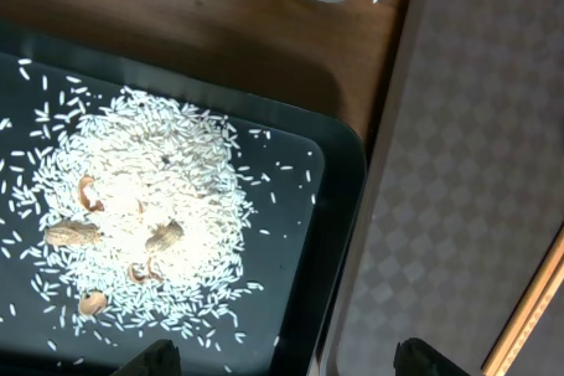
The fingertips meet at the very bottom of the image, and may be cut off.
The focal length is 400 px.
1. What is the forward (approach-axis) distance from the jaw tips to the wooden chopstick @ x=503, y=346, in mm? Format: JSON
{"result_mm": 139}
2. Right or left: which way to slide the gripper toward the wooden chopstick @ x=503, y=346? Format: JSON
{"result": "right"}
